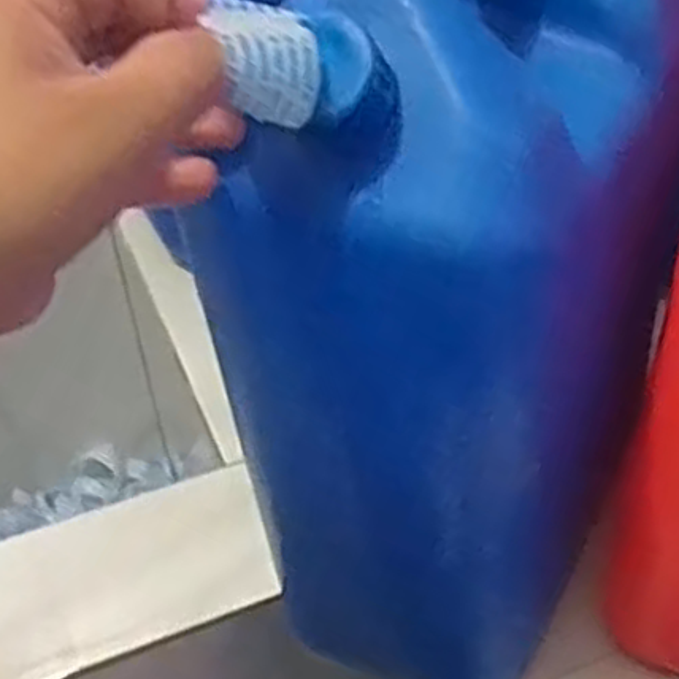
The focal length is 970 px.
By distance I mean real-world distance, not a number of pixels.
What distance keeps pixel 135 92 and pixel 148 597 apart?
17.40 inches

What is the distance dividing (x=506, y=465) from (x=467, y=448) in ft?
0.079

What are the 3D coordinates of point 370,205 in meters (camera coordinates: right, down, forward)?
(0.013, -0.046, 0.366)

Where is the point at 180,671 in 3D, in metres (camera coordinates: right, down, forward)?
(-0.130, 0.271, 0.788)

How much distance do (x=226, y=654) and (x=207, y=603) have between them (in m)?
0.139

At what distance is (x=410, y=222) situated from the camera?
36.8 cm

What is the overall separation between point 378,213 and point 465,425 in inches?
4.02

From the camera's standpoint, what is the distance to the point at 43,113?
0.305m

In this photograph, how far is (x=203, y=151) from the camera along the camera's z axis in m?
0.377

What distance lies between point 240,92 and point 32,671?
45.7cm

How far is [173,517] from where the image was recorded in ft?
2.347

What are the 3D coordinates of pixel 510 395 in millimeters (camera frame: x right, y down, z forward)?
(71, 24, 405)

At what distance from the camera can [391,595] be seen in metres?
0.555

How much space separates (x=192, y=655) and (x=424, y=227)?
531 mm

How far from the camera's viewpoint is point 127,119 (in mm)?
310

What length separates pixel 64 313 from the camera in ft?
3.713

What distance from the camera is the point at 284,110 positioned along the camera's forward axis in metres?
0.339

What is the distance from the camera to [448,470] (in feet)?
1.431
